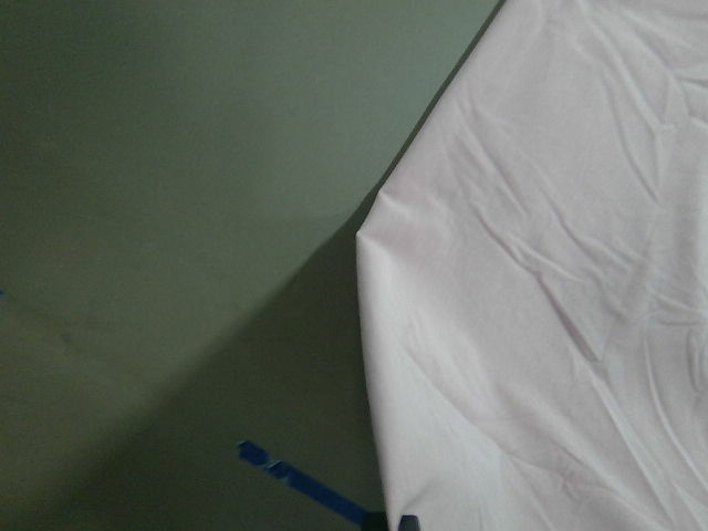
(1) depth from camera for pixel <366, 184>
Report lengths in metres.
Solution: About 0.30 m
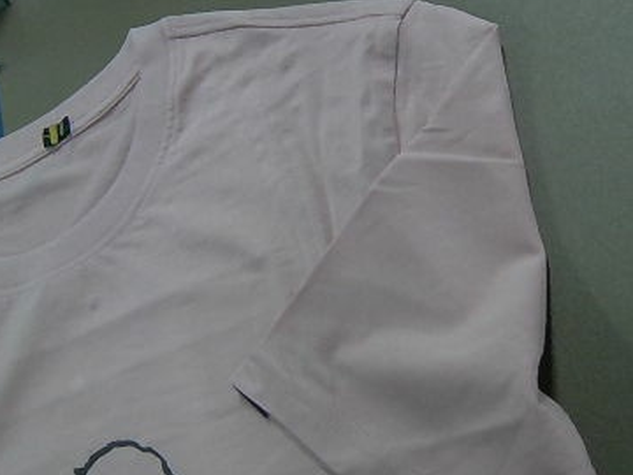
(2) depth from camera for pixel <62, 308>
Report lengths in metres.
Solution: About 0.40 m
